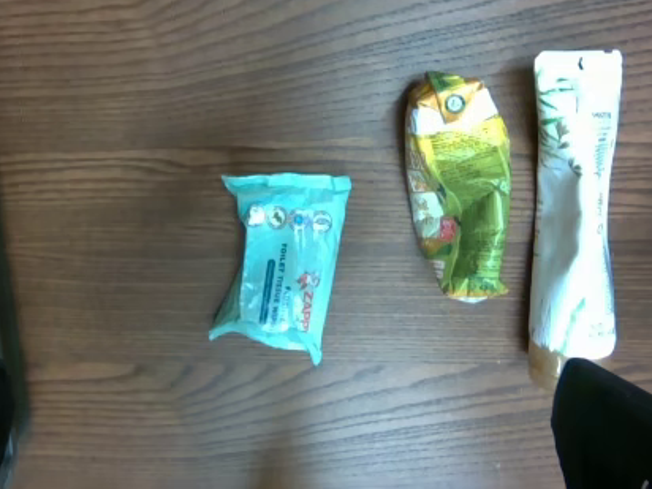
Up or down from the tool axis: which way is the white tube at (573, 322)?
Down

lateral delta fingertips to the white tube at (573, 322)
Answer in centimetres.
18.2 centimetres right

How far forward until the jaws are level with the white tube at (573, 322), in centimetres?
Around 17.6 centimetres

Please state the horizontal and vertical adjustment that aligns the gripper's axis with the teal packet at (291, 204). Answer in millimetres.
12 millimetres right / 77 millimetres down

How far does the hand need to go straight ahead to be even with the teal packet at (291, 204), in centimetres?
Around 23.6 centimetres

